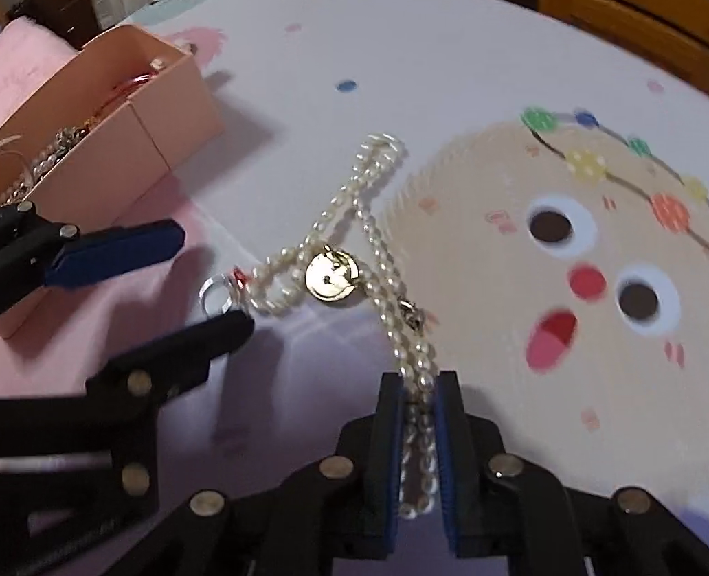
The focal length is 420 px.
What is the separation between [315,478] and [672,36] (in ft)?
2.272

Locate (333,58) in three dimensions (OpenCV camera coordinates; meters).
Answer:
(-0.016, -0.132, 0.218)

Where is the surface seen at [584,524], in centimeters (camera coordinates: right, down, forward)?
(4.1, 4.5, 6.1)

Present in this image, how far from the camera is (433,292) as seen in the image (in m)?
0.145

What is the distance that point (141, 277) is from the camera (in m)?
0.169

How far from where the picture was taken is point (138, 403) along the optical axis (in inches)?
3.83

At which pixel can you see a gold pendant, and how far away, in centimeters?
[332,277], 15.3 centimeters

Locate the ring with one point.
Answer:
(217, 294)

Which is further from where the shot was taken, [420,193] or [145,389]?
[420,193]

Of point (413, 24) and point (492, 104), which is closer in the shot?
point (492, 104)

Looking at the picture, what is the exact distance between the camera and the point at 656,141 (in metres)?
0.161

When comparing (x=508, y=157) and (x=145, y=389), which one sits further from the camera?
(x=508, y=157)

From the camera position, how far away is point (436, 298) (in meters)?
0.143

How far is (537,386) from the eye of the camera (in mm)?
124

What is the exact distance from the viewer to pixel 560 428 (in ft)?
0.382

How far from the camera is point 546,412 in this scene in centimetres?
12.0

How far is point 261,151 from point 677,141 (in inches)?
8.31

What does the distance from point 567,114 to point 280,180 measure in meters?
0.142

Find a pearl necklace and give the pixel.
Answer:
[391,318]

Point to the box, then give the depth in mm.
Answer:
[167, 125], 177 mm

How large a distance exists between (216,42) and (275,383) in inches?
9.79
